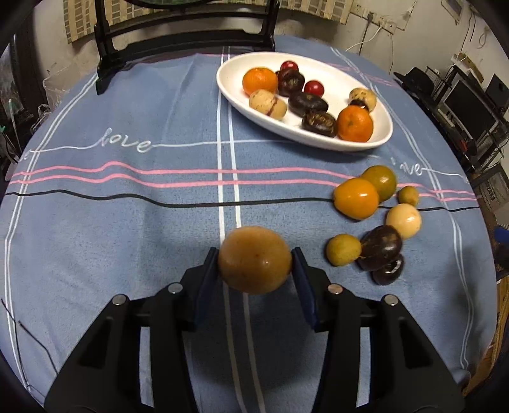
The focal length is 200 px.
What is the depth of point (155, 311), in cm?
6.1
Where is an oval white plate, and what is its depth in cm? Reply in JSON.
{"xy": [338, 84], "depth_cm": 28.0}
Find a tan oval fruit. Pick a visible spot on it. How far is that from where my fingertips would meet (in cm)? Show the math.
Where the fingertips would meet: pixel (253, 252), depth ≈ 13.1 cm
Tan oval fruit: pixel (255, 257), depth ≈ 10.4 cm
Forward = object depth - fingertip depth = 10.4 - 13.1 = -2.7 cm
Right of the fingertips ≈ 0.1 cm
Down from the fingertips ≈ -0.4 cm
Straight-line distance = √(forward² + right² + down²) = √((-2.7)² + 0.1² + (-0.4)²) = 2.7 cm
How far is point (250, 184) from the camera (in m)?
0.171
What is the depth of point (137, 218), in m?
0.137
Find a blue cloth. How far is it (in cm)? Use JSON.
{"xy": [128, 134], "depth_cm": 18.0}
